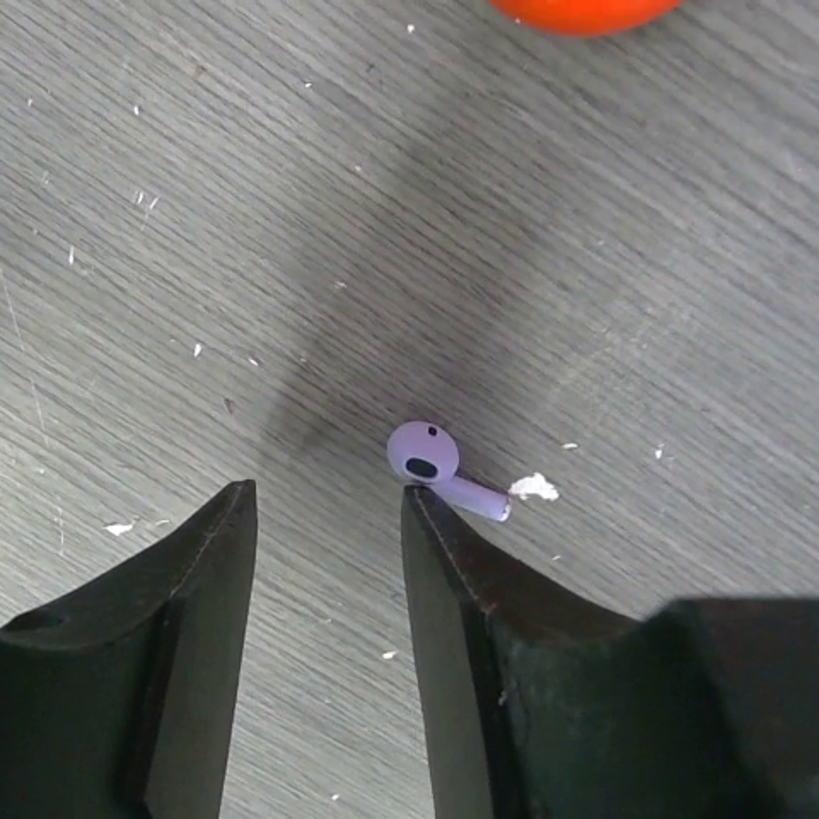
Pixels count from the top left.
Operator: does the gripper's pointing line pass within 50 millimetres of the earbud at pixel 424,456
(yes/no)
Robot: Yes.
